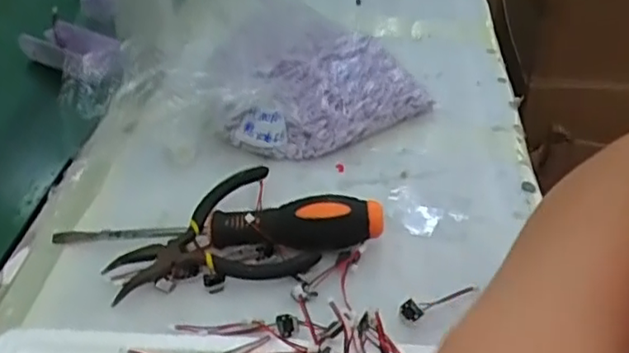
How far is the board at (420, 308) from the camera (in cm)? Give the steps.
Edge pixels: (405, 320), (473, 285)
True span across the line of sight ≈ 4.2 cm
Apparent span = √((473 - 405)² + (320 - 285)²) = 76 px
Focal length ≈ 650 px
Distance from the camera = focal length · true span / apparent span = 650 · 4.2 / 76 = 35.9 cm
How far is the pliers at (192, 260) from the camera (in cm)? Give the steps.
Edge pixels: (101, 273), (268, 171)
True span across the line of sight ≈ 11.9 cm
Apparent span = √((268 - 101)² + (273 - 171)²) = 196 px
Distance from the camera = focal length · true span / apparent span = 650 · 11.9 / 196 = 39.5 cm
